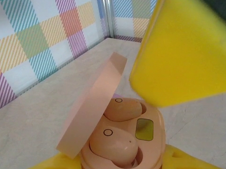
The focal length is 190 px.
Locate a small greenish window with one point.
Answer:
(144, 129)

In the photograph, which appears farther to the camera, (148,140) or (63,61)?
(63,61)

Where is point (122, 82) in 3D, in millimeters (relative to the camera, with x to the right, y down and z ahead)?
(28, -5, 556)

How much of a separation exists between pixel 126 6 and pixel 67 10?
0.866 feet

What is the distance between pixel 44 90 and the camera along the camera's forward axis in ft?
1.913

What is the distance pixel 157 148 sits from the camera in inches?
3.08

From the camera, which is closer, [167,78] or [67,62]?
[167,78]

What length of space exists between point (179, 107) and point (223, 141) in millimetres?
120

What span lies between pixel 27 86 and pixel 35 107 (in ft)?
0.422

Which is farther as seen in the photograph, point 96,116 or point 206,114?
point 206,114

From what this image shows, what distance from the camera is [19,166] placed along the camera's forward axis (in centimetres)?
37.4

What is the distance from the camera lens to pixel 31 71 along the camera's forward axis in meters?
0.619

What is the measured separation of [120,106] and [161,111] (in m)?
0.366

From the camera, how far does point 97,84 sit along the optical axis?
6.2cm

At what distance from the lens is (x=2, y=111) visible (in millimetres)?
526

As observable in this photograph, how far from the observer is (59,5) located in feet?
2.150

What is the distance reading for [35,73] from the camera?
0.634 metres

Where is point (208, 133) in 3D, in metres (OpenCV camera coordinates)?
(0.196, 0.101, 0.366)
